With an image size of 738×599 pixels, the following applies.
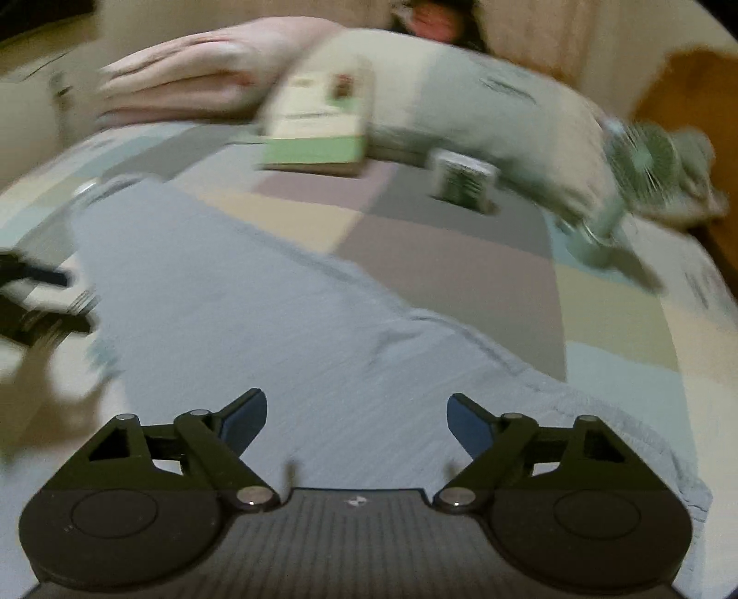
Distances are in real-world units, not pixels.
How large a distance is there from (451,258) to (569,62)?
6.856 ft

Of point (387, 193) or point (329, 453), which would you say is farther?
point (387, 193)

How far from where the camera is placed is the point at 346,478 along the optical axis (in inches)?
7.41

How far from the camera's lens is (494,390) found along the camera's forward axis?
0.780 ft

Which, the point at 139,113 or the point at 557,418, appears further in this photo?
the point at 139,113

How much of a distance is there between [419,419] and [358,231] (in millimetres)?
227

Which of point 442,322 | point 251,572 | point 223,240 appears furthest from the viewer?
point 223,240

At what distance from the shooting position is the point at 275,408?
221mm

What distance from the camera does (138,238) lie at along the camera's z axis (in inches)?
14.22

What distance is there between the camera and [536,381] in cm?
24.4

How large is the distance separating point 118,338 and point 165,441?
0.241m

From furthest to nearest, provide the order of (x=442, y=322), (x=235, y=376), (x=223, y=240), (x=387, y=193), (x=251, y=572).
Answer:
(x=387, y=193) → (x=223, y=240) → (x=442, y=322) → (x=235, y=376) → (x=251, y=572)

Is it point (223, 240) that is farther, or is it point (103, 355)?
point (223, 240)

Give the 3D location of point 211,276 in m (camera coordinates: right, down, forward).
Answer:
(-0.144, -0.040, 0.315)

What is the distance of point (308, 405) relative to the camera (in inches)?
8.82

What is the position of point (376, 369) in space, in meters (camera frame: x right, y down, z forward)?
(0.013, 0.038, 0.248)

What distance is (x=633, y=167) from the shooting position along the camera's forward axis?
280 mm

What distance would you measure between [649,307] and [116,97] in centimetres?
151.4

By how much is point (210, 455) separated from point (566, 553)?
74 mm

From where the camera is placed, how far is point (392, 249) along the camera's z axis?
1.158ft

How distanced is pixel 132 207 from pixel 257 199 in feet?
0.677

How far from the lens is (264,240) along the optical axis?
358mm

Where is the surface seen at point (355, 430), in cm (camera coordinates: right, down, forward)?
(-0.1, 7.3, 21.3)
